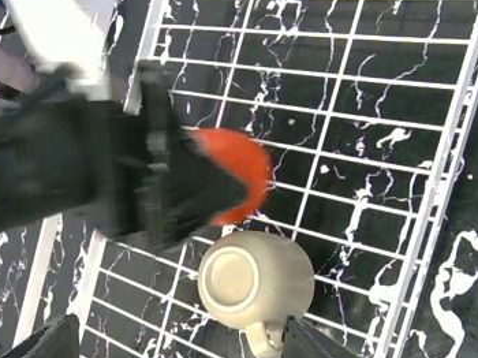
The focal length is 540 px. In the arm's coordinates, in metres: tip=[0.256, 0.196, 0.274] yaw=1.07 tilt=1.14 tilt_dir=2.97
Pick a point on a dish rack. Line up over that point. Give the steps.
Dish rack: pixel (351, 17)
Going straight down, the gripper lands at: (397, 337)
Gap right in the image ≈ -0.016 m
Gap up in the image ≈ 0.236 m
Image right, in the arm's axes = (cos(yaw), sin(yaw)) = (cos(1.07), sin(1.07)) = (0.480, 0.877)
Image up, in the arm's axes = (-sin(yaw), cos(yaw)) = (-0.877, 0.480)
Move = gap right × image right + gap up × image up = -0.016 × (0.480, 0.877) + 0.236 × (-0.877, 0.480) = (-0.215, 0.099) m
Goal = tip + move = (0.256, 0.196) + (-0.215, 0.099) = (0.041, 0.295) m
Length of the move = √((-0.215)² + 0.099²) = 0.237 m
Lined up already (within 0.02 m)? 0.237 ≥ 0.02, so no
